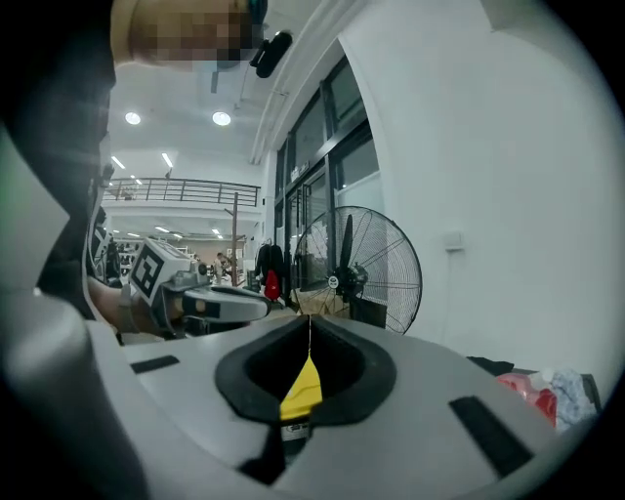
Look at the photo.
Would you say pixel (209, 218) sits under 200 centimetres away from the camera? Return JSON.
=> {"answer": false}
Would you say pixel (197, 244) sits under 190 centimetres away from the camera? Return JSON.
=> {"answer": false}
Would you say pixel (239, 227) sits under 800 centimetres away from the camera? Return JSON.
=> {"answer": true}
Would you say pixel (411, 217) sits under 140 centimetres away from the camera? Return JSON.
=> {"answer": true}
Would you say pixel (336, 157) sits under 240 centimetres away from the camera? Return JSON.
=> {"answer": true}
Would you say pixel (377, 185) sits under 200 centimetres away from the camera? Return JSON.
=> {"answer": true}
